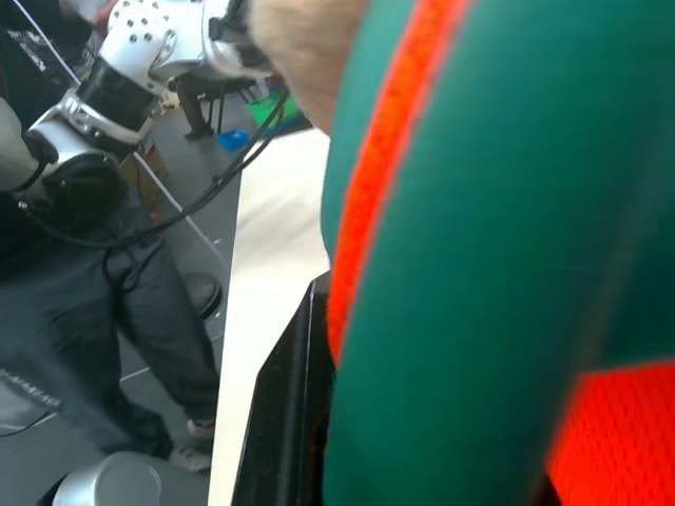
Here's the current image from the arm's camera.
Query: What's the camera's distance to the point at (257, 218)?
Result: approx. 492 mm
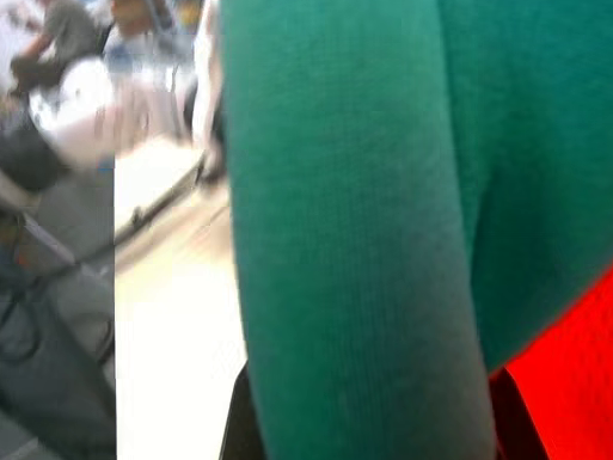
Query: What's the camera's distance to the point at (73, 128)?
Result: approx. 335 mm
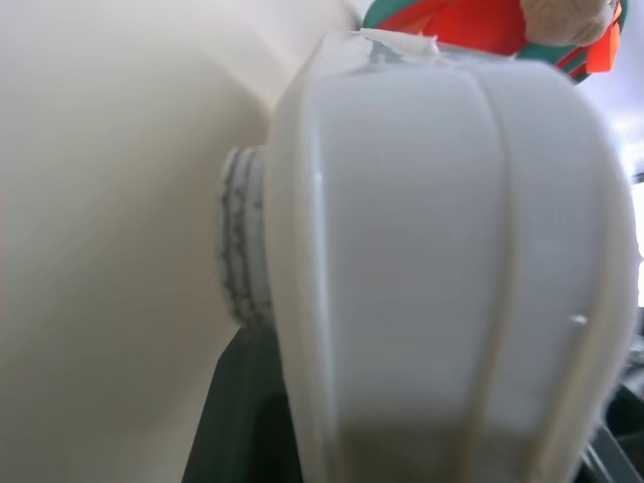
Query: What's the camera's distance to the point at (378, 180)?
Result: approx. 59 mm
